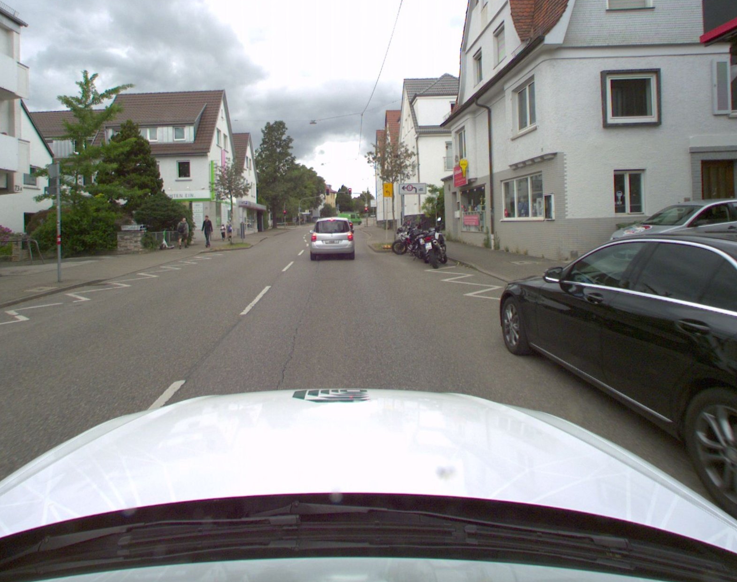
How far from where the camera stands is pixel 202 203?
33.1m

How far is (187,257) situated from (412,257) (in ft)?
32.9

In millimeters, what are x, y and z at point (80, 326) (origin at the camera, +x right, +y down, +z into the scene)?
(-4461, 557, 6806)

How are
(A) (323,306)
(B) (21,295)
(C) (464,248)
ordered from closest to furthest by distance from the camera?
(A) (323,306) < (B) (21,295) < (C) (464,248)

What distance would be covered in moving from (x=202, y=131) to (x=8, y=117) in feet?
63.1

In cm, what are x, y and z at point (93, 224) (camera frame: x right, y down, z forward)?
(-1345, -309, 2078)

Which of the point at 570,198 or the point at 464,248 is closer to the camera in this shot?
the point at 570,198

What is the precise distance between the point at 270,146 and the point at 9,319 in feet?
224

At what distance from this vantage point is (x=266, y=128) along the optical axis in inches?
2818

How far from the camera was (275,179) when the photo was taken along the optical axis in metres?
73.2

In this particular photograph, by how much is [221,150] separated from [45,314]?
31929mm

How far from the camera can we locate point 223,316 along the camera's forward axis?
7144 millimetres

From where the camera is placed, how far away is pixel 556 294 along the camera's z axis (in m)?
4.42

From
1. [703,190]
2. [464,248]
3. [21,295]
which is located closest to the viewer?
[21,295]

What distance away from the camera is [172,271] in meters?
14.5

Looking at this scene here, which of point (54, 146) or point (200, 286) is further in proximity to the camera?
point (54, 146)

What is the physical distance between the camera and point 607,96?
1284 cm

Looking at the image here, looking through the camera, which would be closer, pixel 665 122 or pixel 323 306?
pixel 323 306

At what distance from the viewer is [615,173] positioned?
13.5 meters

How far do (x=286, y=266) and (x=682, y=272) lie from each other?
497 inches

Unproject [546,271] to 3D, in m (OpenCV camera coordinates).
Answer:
(1.62, -0.20, 4.43)

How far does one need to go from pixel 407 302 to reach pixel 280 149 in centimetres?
7219

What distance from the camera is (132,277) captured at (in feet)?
43.2
